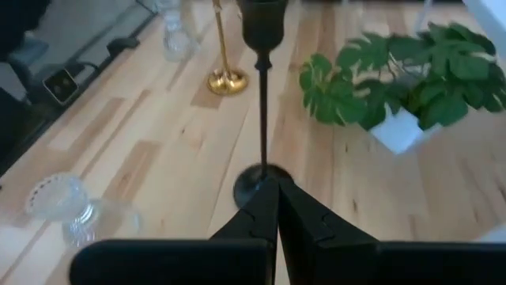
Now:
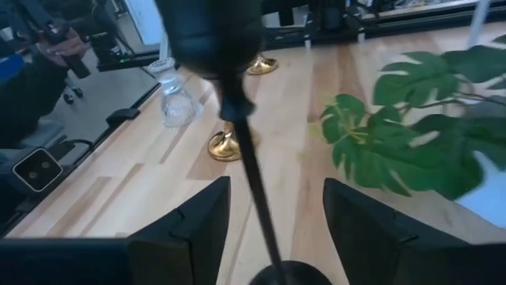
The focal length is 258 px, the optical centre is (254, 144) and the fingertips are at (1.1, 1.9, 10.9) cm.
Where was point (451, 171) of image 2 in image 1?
[370, 112]
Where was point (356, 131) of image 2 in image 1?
[322, 83]
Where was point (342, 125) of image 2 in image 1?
[313, 78]
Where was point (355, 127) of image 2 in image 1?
[322, 81]
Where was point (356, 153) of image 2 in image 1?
[319, 97]
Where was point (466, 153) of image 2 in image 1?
[381, 104]
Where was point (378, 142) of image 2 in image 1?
[334, 91]
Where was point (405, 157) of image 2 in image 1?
[347, 102]
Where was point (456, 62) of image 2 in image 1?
[390, 45]
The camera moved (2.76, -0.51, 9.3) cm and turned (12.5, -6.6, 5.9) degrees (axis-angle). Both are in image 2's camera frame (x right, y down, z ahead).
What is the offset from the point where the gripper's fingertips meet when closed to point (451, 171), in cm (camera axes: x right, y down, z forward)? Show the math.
Match in image 1: (370, 112)
Lens distortion: small
With the camera's turn undone = (370, 112) rotated by (-12.5, 6.6, -5.9) degrees = (405, 154)
Shift in x = 405 - 451 = -46 px
Pixels from centre = 405 - 254 = 151 px
Depth = (focal length × move right - pixels from centre × move ahead) / shift = (258 × 2.76 - 151 × 9.3) / (-46) = (712.08 - 1404.3) / (-46) = -692.22 / (-46) = 15.0 cm
Right of the camera = (x - centre x) × depth / focal length = (451 - 254) × 15.0 / 258 = 11.5 cm
Down from the camera = (y - centre y) × depth / focal length = (171 - 144) × 15.0 / 258 = 1.6 cm
From the fingertips = (right, down, depth) - fingertips = (11.5, 1.6, 15.0) - (1.1, 1.9, 10.9) = (10.4, -0.3, 4.1) cm
Between the fingers? no
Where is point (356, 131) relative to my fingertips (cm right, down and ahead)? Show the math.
Match in image 1: (322, 83)
Lens distortion: small
With the camera's turn undone = (322, 83) rotated by (-12.5, 6.6, -5.9) degrees = (348, 131)
Shift in x = 348 - 356 = -8 px, too small to triangulate
Estimated depth ≈ 21.5 cm
Right of the camera = (x - centre x) × depth / focal length = (356 - 254) × 21.5 / 258 = 8.5 cm
Down from the camera = (y - centre y) × depth / focal length = (131 - 144) × 21.5 / 258 = -1.1 cm
From the fingertips = (right, down, depth) - fingertips = (8.5, -1.1, 21.5) - (1.1, 1.9, 10.9) = (7.4, -3.0, 10.6) cm
Between the fingers? no
